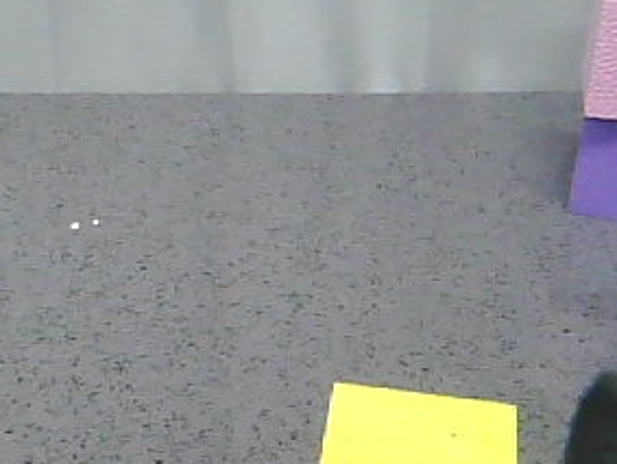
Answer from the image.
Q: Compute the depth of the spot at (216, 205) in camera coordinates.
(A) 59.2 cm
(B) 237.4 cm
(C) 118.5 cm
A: A
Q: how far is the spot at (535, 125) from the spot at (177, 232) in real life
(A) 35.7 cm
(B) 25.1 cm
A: B
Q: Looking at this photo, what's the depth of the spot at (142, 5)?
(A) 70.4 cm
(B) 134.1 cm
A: A
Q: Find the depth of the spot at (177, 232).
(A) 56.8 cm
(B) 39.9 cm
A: A
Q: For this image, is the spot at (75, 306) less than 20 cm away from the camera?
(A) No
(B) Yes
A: A
